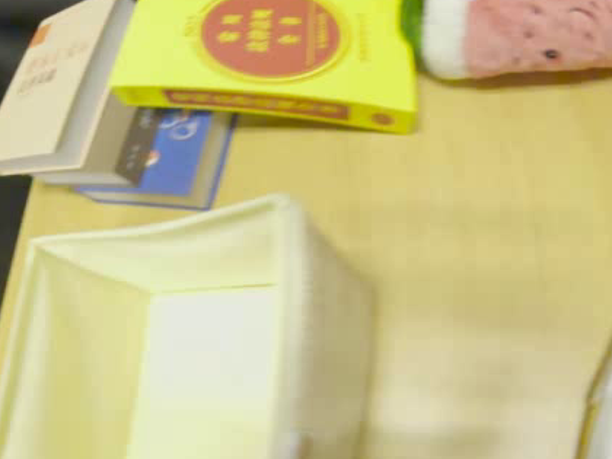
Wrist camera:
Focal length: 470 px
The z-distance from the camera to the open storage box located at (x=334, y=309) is 10.1 inches.
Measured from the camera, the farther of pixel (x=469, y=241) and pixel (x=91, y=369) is pixel (x=469, y=241).
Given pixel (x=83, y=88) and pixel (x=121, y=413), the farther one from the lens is pixel (x=83, y=88).
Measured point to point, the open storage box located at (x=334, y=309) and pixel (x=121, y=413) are 8.9 inches apart.
